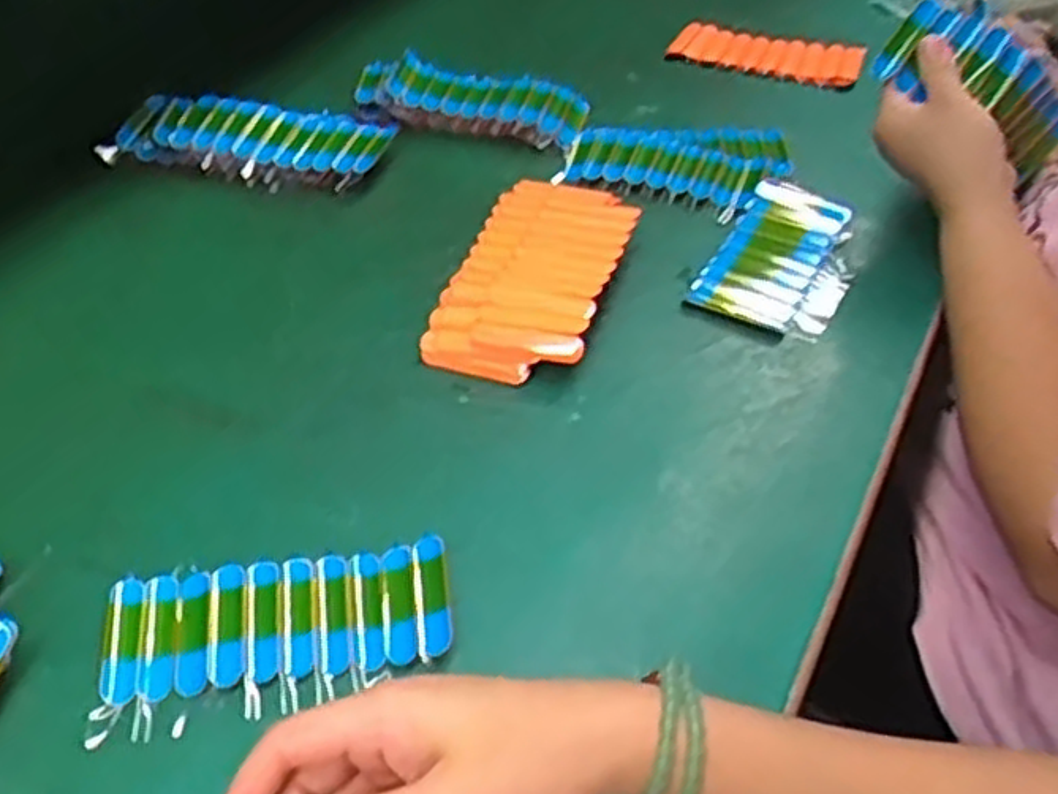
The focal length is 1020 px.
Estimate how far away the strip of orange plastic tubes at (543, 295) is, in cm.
61.5
